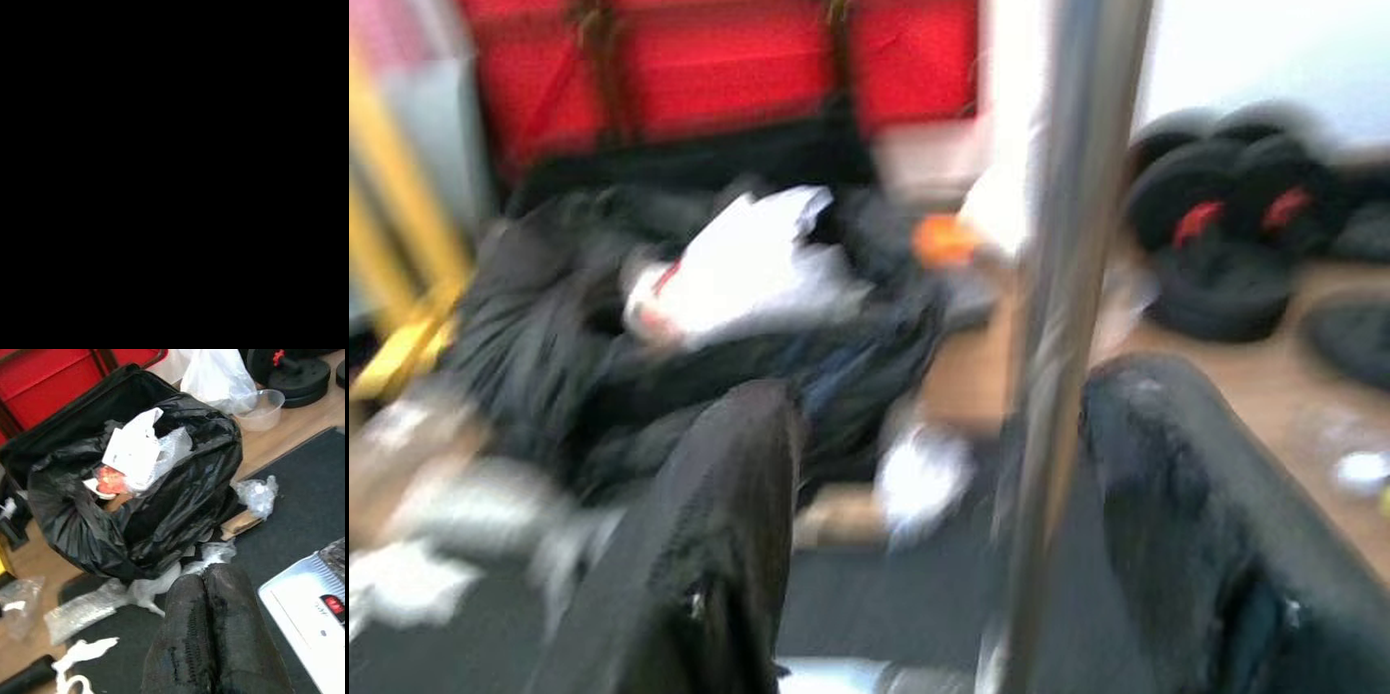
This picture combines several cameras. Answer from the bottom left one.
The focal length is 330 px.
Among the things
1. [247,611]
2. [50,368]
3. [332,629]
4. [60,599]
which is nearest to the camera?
[247,611]

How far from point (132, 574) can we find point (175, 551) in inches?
4.61

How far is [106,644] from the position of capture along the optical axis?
724 millimetres

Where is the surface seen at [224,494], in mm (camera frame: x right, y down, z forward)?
(129, -65, 792)

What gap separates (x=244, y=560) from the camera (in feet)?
2.453

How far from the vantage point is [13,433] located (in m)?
1.070

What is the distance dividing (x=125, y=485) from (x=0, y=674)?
1.793ft

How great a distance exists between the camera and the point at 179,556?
738 mm

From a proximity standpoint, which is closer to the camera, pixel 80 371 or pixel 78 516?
pixel 78 516

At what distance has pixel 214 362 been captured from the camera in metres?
1.138

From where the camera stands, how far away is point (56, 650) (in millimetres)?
771

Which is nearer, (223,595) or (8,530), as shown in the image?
(223,595)

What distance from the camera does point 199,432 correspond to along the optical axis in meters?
0.818

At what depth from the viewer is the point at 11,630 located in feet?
2.735

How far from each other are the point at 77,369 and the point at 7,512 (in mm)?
543

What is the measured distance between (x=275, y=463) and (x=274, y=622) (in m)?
0.487

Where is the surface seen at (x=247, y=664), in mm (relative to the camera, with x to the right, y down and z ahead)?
(14, 27, 60)

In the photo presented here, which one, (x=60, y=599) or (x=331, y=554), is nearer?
(x=331, y=554)

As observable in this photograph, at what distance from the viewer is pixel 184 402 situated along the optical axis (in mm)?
826

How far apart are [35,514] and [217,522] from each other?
413mm

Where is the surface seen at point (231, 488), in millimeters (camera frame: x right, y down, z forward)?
(149, -81, 816)

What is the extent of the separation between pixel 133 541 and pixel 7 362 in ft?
2.383

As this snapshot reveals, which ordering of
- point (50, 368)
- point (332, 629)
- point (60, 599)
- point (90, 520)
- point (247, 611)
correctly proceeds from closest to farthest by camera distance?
1. point (247, 611)
2. point (332, 629)
3. point (90, 520)
4. point (60, 599)
5. point (50, 368)
